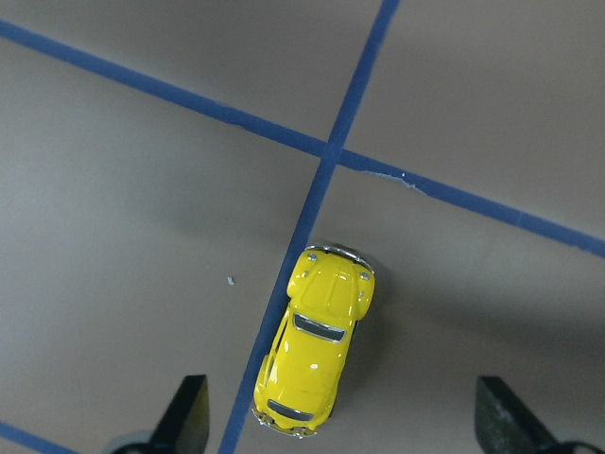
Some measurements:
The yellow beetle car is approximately 0.039 m in width.
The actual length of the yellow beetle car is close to 0.109 m.
